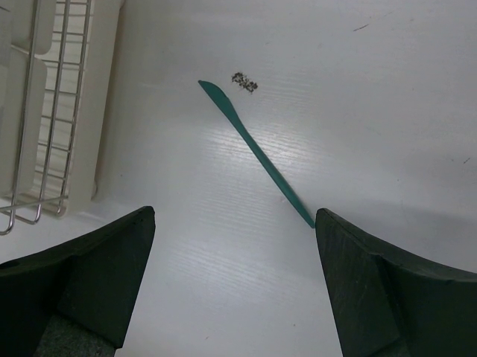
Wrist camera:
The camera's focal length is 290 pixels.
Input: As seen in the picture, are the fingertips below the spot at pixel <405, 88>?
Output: Yes.
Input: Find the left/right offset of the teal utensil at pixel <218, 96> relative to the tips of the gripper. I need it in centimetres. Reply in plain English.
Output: Measured left/right from the fingertips, the teal utensil at pixel <218, 96> sits 2.3 centimetres to the left.
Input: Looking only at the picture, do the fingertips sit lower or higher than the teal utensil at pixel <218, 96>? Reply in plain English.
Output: The fingertips are lower in the picture.
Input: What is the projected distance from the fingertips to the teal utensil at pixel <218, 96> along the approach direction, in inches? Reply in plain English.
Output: The forward offset of the teal utensil at pixel <218, 96> from the gripper's fingertips along the approach axis is 6.9 inches.
